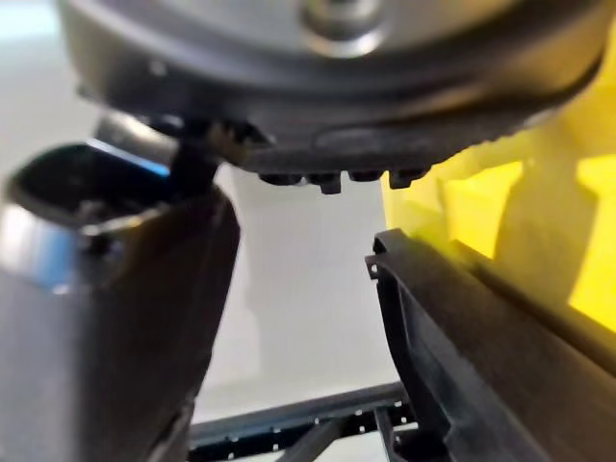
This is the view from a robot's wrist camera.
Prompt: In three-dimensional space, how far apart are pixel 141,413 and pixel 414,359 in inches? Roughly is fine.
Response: Approximately 7 in.

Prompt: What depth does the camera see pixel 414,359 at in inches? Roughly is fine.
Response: Pixel 414,359 sits about 7 in away.

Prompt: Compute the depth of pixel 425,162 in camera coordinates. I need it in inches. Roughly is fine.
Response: About 3 in from the camera.

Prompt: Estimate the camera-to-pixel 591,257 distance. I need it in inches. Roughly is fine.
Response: I'd estimate 3 in.

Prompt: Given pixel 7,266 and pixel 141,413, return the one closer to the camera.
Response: Pixel 7,266 is in front.

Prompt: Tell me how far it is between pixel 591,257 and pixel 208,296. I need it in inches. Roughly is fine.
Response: Roughly 4 in in a straight line.

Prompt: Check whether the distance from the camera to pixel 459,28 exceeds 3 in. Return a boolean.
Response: false

